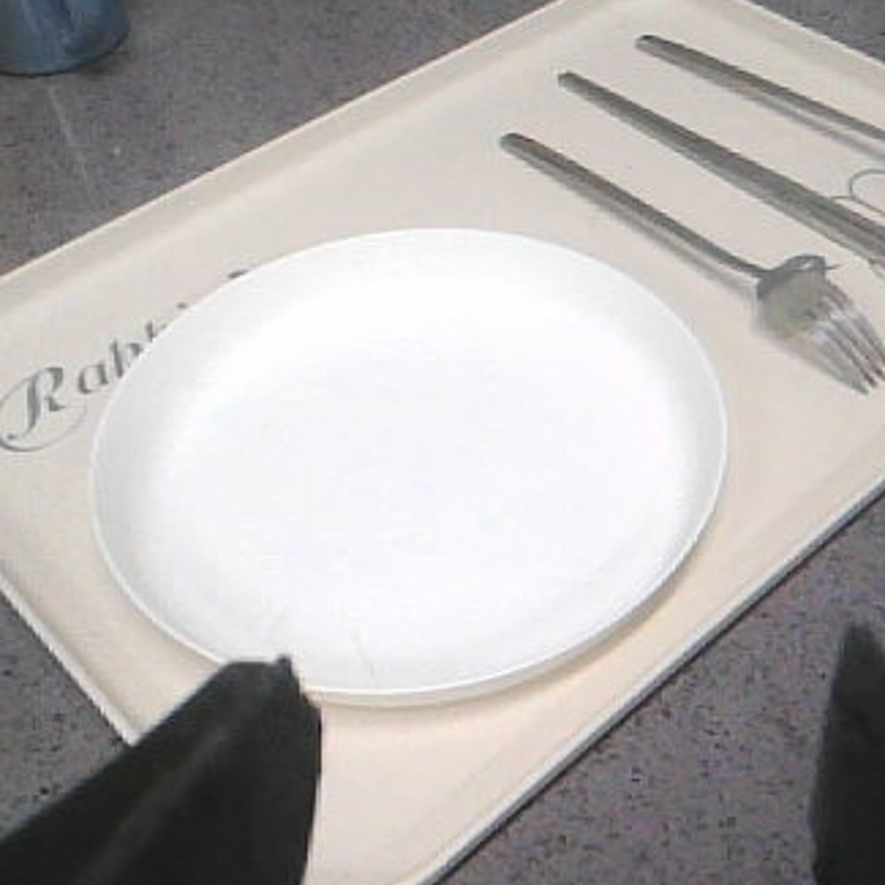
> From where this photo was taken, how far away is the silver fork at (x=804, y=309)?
Its depth is about 0.435 m.
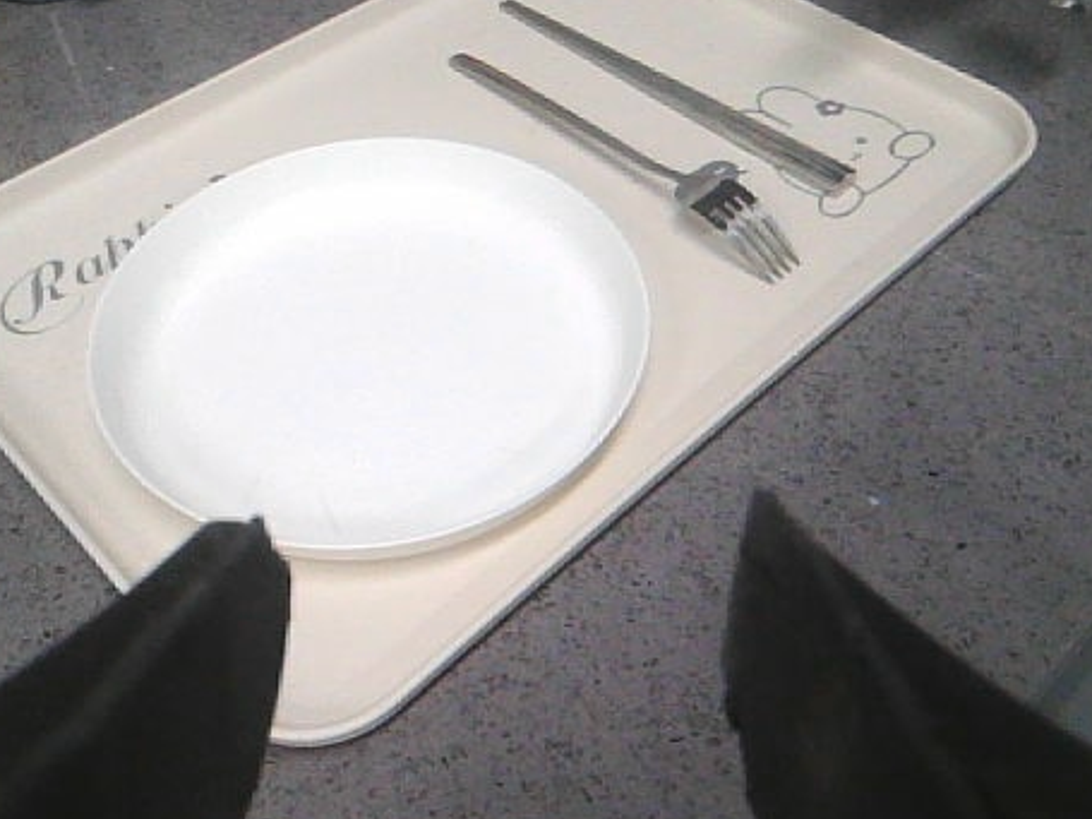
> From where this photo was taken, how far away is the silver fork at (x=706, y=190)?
Its depth is about 0.437 m.
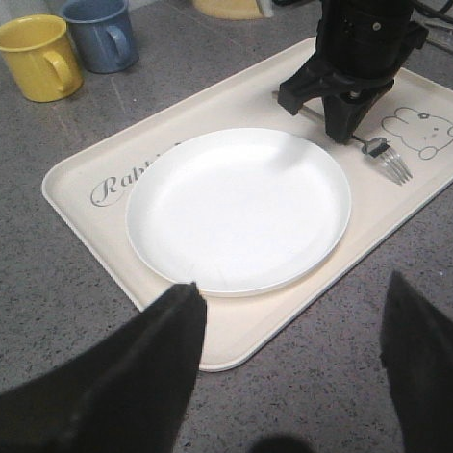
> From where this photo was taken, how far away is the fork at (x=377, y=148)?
Its depth is about 0.435 m.
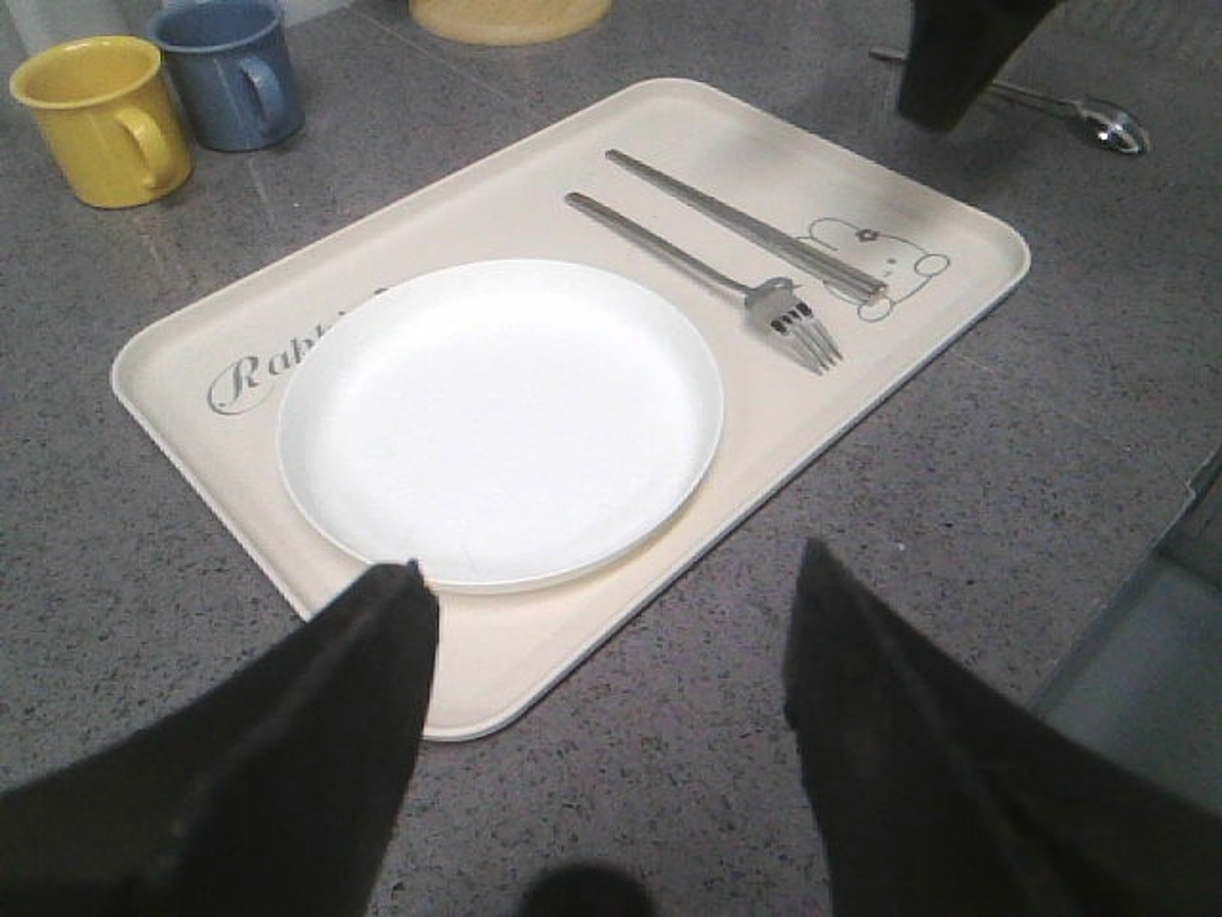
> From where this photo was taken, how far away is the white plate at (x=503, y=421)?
Its depth is about 0.404 m.
